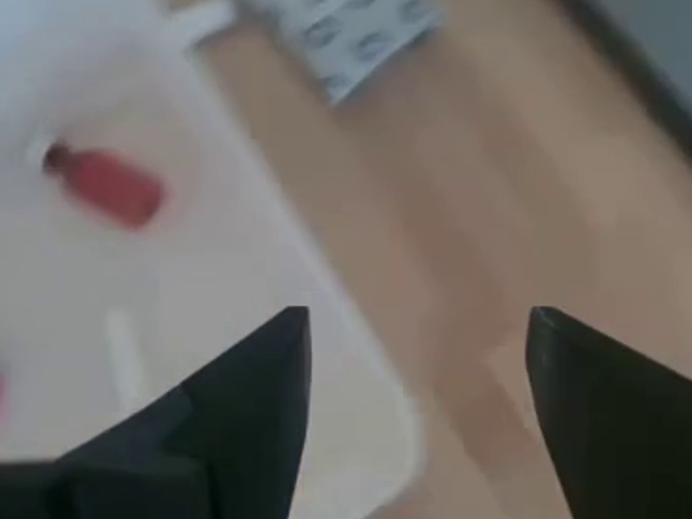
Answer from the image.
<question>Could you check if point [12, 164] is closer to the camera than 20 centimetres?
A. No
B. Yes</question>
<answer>A. No</answer>
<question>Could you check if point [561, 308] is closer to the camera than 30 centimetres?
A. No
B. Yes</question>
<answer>A. No</answer>
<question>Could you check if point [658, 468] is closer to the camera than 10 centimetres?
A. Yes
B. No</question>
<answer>A. Yes</answer>
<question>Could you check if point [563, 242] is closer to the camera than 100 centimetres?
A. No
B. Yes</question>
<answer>B. Yes</answer>
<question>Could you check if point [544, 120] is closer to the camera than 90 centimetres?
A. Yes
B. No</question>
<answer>A. Yes</answer>
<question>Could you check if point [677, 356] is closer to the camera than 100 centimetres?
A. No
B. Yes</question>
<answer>B. Yes</answer>
